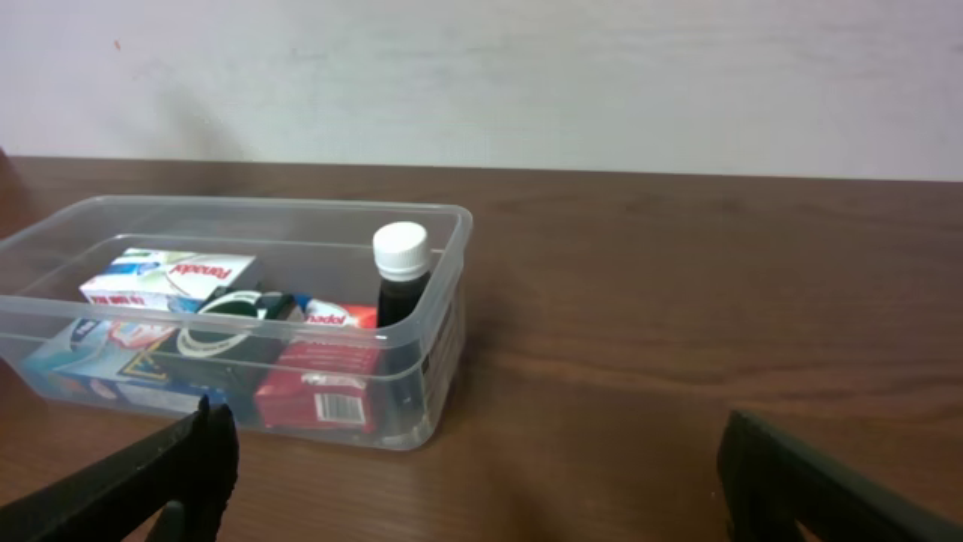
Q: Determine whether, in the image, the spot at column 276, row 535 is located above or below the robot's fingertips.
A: below
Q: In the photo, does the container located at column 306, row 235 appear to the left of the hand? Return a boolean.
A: true
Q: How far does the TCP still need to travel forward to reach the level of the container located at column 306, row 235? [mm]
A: 257 millimetres
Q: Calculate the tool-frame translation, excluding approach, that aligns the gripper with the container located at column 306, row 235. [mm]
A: left by 125 millimetres and down by 53 millimetres
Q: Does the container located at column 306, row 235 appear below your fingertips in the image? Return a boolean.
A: false
